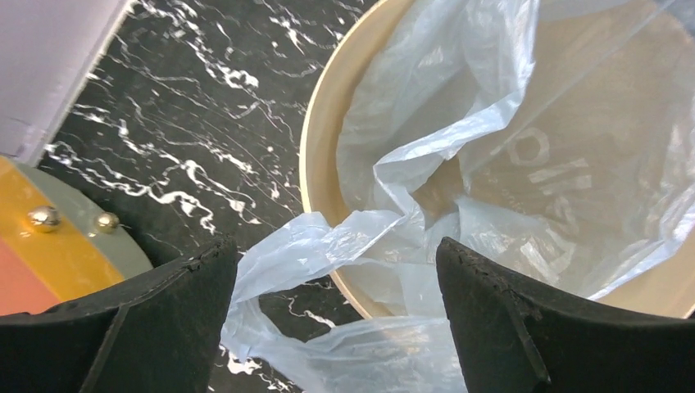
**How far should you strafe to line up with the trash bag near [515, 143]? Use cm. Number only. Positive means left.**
-14.8

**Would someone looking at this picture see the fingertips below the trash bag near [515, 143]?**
yes

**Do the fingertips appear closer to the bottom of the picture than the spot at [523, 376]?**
no

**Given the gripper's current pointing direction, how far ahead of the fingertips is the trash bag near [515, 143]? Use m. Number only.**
0.143

